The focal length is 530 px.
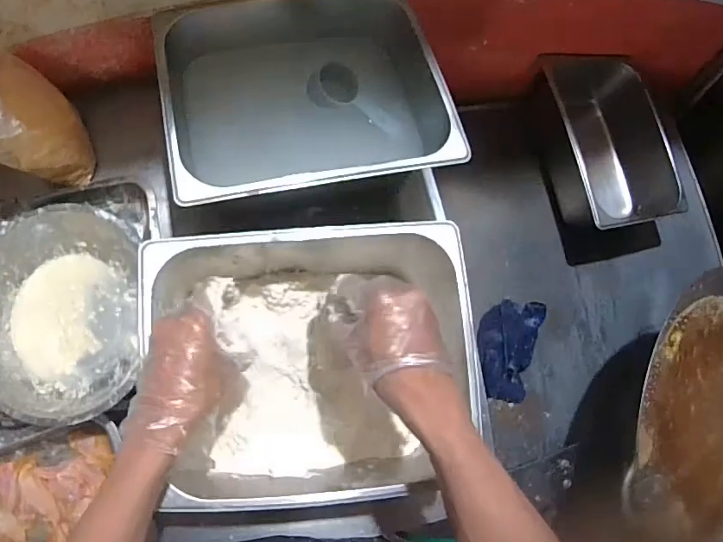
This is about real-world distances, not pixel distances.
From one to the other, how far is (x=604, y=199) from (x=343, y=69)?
66.0 cm

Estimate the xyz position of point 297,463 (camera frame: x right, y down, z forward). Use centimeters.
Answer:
(-6.1, 20.7, 54.5)

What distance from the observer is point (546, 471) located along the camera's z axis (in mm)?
790

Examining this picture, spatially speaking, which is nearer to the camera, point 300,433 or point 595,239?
point 300,433

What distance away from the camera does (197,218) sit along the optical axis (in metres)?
0.693

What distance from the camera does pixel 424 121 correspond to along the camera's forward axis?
2.163ft

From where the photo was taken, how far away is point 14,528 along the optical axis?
489mm

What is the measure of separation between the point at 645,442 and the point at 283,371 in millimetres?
523

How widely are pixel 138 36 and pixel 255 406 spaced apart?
483 mm

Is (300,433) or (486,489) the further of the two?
(300,433)

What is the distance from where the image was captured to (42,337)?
21.89 inches

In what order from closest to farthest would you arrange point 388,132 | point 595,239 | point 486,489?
point 486,489, point 388,132, point 595,239

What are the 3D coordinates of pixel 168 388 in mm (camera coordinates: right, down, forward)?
(-149, 94, 389)

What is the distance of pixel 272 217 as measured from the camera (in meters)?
0.714

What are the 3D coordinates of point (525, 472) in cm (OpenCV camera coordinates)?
(27.0, 30.4, 76.0)

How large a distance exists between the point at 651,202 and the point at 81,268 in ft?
3.276

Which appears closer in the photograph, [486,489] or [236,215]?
[486,489]

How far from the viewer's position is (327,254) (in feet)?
1.933

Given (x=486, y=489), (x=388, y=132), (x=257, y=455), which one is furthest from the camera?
(x=388, y=132)

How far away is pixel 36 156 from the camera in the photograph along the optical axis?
20.97 inches

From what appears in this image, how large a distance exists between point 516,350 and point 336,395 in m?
0.376

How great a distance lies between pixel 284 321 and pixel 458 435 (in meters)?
0.287

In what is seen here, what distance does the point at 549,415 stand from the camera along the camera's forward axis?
856 millimetres
